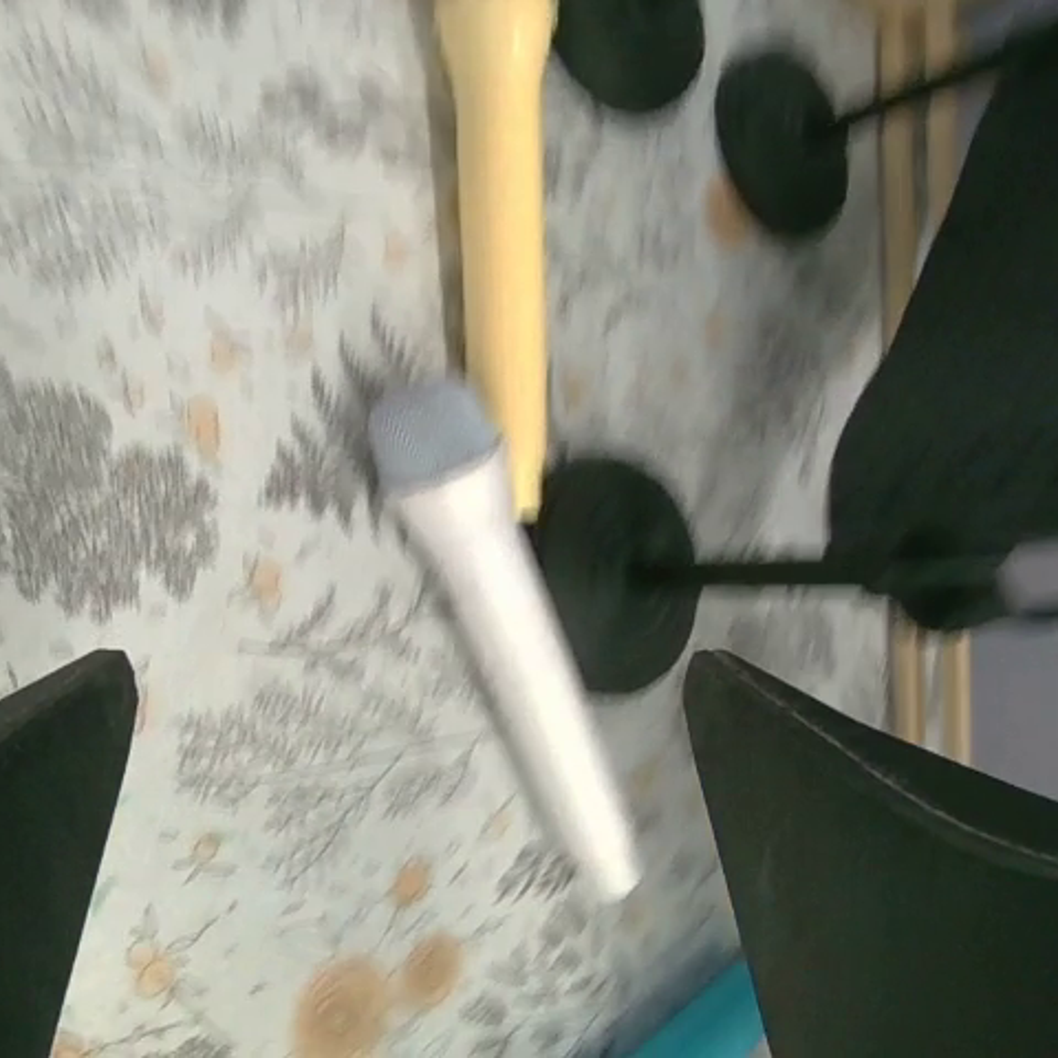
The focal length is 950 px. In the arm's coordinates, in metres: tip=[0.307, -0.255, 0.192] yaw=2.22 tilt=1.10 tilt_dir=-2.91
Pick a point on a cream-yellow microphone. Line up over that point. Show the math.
Cream-yellow microphone: at (510, 281)
Where the gripper would land: (52, 635)
Gap right in the image ≈ 0.160 m
Gap up in the image ≈ 0.137 m
Image right, in the arm's axes = (cos(yaw), sin(yaw)) = (cos(2.22), sin(2.22)) = (-0.605, 0.797)
Image up, in the arm's axes = (-sin(yaw), cos(yaw)) = (-0.797, -0.605)
Move = gap right × image right + gap up × image up = 0.160 × (-0.605, 0.797) + 0.137 × (-0.797, -0.605) = (-0.206, 0.045) m
New position = tip + move = (0.307, -0.255) + (-0.206, 0.045) = (0.101, -0.210) m
Distance to move = √((-0.206)² + 0.045²) = 0.211 m
Lined up before moving (within 0.02 m)? 0.211 ≥ 0.02, so no
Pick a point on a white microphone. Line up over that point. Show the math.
White microphone: at (439, 461)
Where the gripper would land: (52, 635)
Gap right in the image ≈ 0.115 m
Gap up in the image ≈ 0.059 m
Image right, in the arm's axes = (cos(yaw), sin(yaw)) = (cos(2.22), sin(2.22)) = (-0.605, 0.797)
Image up, in the arm's axes = (-sin(yaw), cos(yaw)) = (-0.797, -0.605)
Move = gap right × image right + gap up × image up = 0.115 × (-0.605, 0.797) + 0.059 × (-0.797, -0.605) = (-0.117, 0.056) m
New position = tip + move = (0.307, -0.255) + (-0.117, 0.056) = (0.190, -0.199) m
Distance to move = √((-0.117)² + 0.056²) = 0.130 m
Lined up before moving (within 0.02 m)? 0.130 ≥ 0.02, so no
